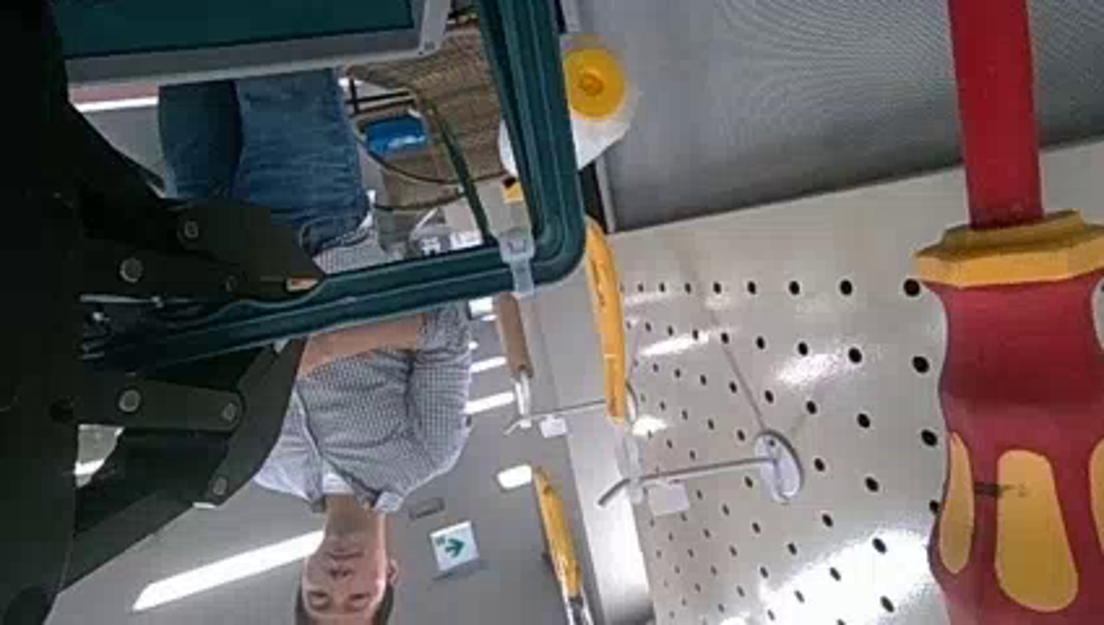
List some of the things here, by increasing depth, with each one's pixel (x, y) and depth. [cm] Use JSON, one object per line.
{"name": "yellow tape roll", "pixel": [597, 82], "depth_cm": 20.4}
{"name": "yellow handled tool", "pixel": [602, 274], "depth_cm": 25.1}
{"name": "white pegboard", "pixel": [808, 321], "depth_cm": 25.5}
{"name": "metal pegboard hook", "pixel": [777, 459], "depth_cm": 29.3}
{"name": "yellow handled tool", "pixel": [563, 555], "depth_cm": 42.3}
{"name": "blue plastic object", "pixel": [407, 134], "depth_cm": 213.6}

